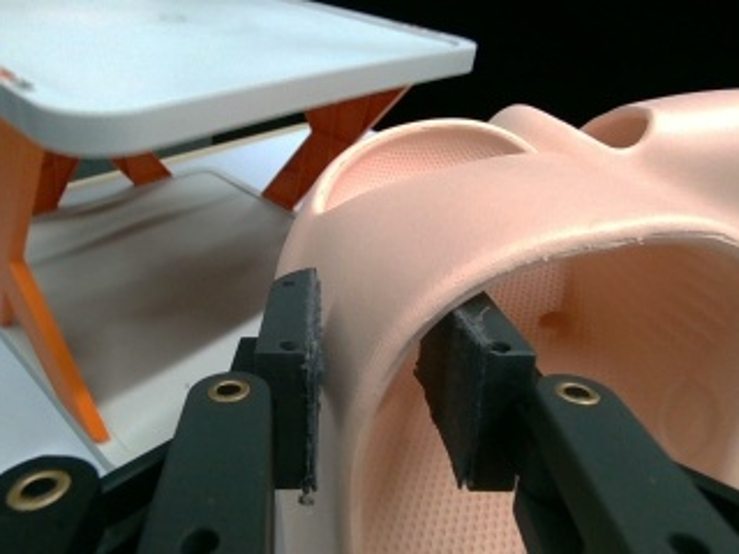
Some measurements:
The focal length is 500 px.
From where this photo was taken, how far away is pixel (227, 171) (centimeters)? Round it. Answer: 51 cm
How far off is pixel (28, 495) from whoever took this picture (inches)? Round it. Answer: 2 in
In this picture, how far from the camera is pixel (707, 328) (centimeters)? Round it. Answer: 13 cm
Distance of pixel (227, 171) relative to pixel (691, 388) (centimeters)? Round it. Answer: 46 cm
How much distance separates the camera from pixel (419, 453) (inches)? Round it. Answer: 6 in
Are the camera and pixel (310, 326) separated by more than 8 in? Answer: No
